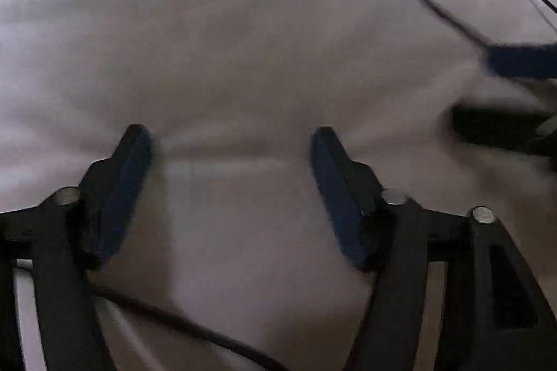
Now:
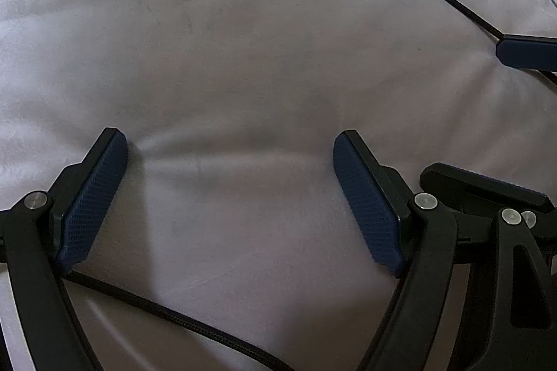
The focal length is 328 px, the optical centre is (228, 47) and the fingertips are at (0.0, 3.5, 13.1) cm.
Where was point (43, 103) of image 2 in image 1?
[40, 107]
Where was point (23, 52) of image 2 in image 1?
[19, 56]
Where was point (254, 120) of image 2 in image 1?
[248, 128]
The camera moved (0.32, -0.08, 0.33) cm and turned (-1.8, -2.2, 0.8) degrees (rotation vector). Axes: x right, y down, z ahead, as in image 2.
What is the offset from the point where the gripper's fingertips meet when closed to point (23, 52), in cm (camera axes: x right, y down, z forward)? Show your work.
Match in image 1: (19, 56)
Lens distortion: significant, but it mostly cancels in the depth
Without the rotation = (19, 56) rotated by (1.8, 2.2, -0.8) degrees = (36, 48)
Shift in x = 36 - 23 = 13 px
Pixels from centre = 36 - 228 = -192 px
Depth = (focal length × move right - pixels from centre × move ahead) / shift = (328 × 0.32 - (-192) × 0.33) / 13 = (104.96 - (-63.36)) / 13 = 168.32 / 13 = 12.9 cm
Right of the camera ≈ -9.4 cm
Down from the camera ≈ 0.2 cm
Offset = (right, down, depth) - fingertips = (-9.4, 0.2, 12.9) - (0.0, 3.5, 13.1) = (-9.4, -3.3, -0.2) cm
Is that point where the fingertips would close? no
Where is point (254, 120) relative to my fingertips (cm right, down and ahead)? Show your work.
Match in image 1: (248, 128)
Lens distortion: small
Without the rotation = (248, 128) rotated by (1.8, 2.2, -0.8) degrees = (262, 117)
Shift in x = 262 - 254 = 8 px, too small to triangulate
Depth by eye ≈ 11.8 cm
Right of the camera = (x - centre x) × depth / focal length = (254 - 228) × 11.8 / 328 = 0.9 cm
Down from the camera = (y - centre y) × depth / focal length = (120 - 47) × 11.8 / 328 = 2.6 cm
Offset = (right, down, depth) - fingertips = (0.9, 2.6, 11.8) - (0.0, 3.5, 13.1) = (0.9, -0.9, -1.3) cm
Is that point where the fingertips would close? maybe
